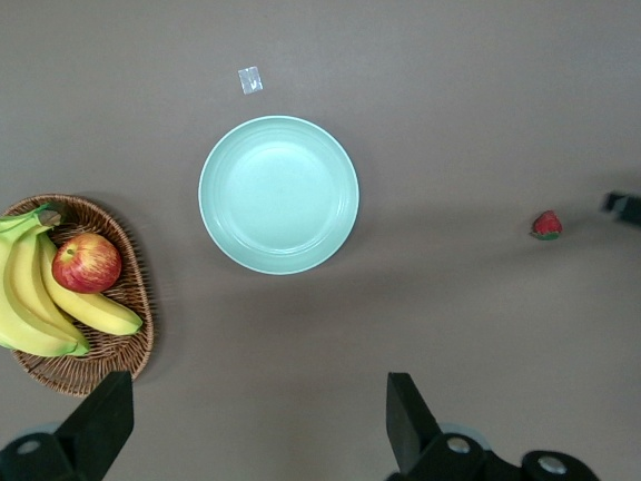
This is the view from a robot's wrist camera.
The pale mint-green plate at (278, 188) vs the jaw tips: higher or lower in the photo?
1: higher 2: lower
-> 1
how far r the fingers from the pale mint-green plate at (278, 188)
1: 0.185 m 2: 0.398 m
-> 2
